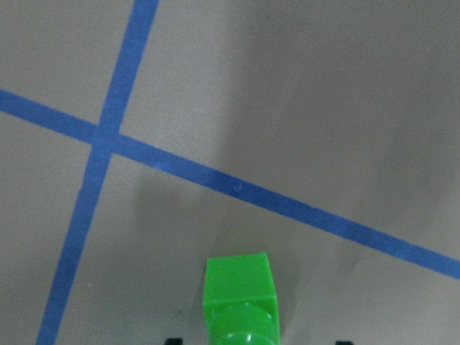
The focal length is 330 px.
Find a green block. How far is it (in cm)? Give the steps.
Location: (240, 302)
Edges: (202, 303), (276, 298)
Size in pixels = sqrt((276 - 202)**2 + (303 - 298)**2) = 74 px
True size ~ 3.1 cm
Depth = focal length * true size / size in pixels = 330 * 3.1 / 74 = 13.8 cm
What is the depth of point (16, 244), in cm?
16.8
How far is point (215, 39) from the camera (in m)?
0.14
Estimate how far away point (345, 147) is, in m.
0.16
